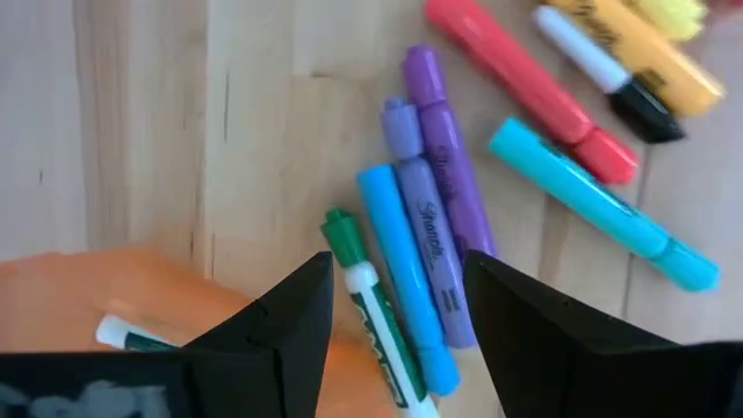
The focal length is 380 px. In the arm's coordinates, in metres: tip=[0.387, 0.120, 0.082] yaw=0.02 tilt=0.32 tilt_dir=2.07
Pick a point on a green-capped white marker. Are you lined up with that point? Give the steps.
Green-capped white marker: pixel (370, 295)
Going straight down, the gripper lands at: (415, 234)
Offset right in the image ≈ -0.022 m
Offset up in the image ≈ -0.030 m
Image right, in the arm's axes = (cos(yaw), sin(yaw)) = (cos(0.02), sin(0.02)) = (1.000, 0.020)
Image up, in the arm's axes = (-sin(yaw), cos(yaw)) = (-0.020, 1.000)
Move = offset right × image right + offset up × image up = -0.022 × (1.000, 0.020) + (-0.030) × (-0.020, 1.000) = (-0.021, -0.030) m
Target = tip + move = (0.387, 0.120) + (-0.021, -0.030) = (0.366, 0.090) m
Length of the move = √((-0.021)² + (-0.030)²) = 0.037 m
Lined up (within 0.02 m)? 0.037 ≥ 0.02, so no
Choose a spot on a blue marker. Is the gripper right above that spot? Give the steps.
Blue marker: pixel (399, 279)
Going straight down, the gripper lands at: (415, 234)
Offset right in the image ≈ -0.007 m
Offset up in the image ≈ -0.022 m
Image right, in the arm's axes = (cos(yaw), sin(yaw)) = (cos(0.02), sin(0.02)) = (1.000, 0.020)
Image up, in the arm's axes = (-sin(yaw), cos(yaw)) = (-0.020, 1.000)
Move = offset right × image right + offset up × image up = -0.007 × (1.000, 0.020) + (-0.022) × (-0.020, 1.000) = (-0.007, -0.022) m
Target = tip + move = (0.387, 0.120) + (-0.007, -0.022) = (0.380, 0.098) m
Length of the move = √((-0.007)² + (-0.022)²) = 0.023 m
Lined up (within 0.02 m)? 0.023 ≥ 0.02, so no
